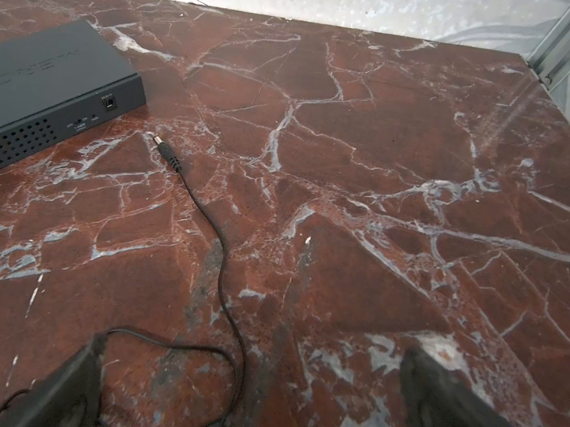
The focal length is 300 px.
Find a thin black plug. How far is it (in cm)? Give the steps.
Position in the image: (167, 151)
Endpoints: (154, 136), (181, 169)
Apparent size = sqrt((181 - 154)**2 + (169 - 136)**2) = 43 px
Physical size ~ 3.3 cm
Depth = focal length * physical size / apparent size = 300 * 3.3 / 43 = 23.0 cm
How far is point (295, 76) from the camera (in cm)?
29.3
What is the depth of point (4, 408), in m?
0.131
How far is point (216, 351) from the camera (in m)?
0.151
